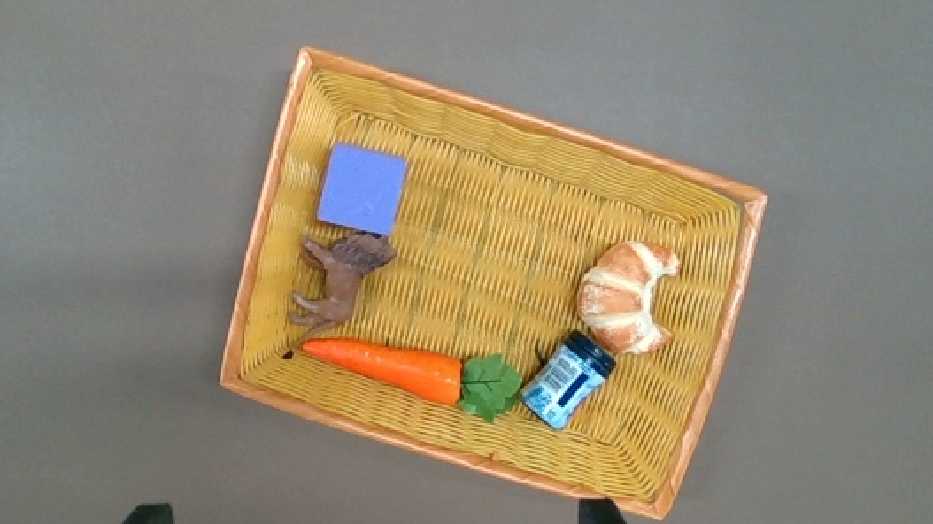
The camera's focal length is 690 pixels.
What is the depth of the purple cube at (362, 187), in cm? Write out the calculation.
True span: about 6.0 cm
Opposite edges: (353, 227), (371, 151)
Apparent span = sqrt((371 - 353)^2 + (227 - 151)^2) = 78 px
Distance from the camera = focal length * true span / apparent span = 690 * 6.0 / 78 = 53.1 cm
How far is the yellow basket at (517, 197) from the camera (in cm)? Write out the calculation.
True span: about 38.6 cm
Opposite edges: (257, 217), (723, 360)
Apparent span = sqrt((723 - 257)^2 + (360 - 217)^2) = 487 px
Distance from the camera = focal length * true span / apparent span = 690 * 38.6 / 487 = 54.7 cm
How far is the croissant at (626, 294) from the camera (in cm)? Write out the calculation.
True span: about 9.2 cm
Opposite edges: (621, 352), (632, 241)
Apparent span = sqrt((632 - 621)^2 + (352 - 241)^2) = 112 px
Distance from the camera = focal length * true span / apparent span = 690 * 9.2 / 112 = 56.7 cm
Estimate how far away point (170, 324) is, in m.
0.607
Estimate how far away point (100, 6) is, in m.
0.583
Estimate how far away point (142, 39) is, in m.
0.585
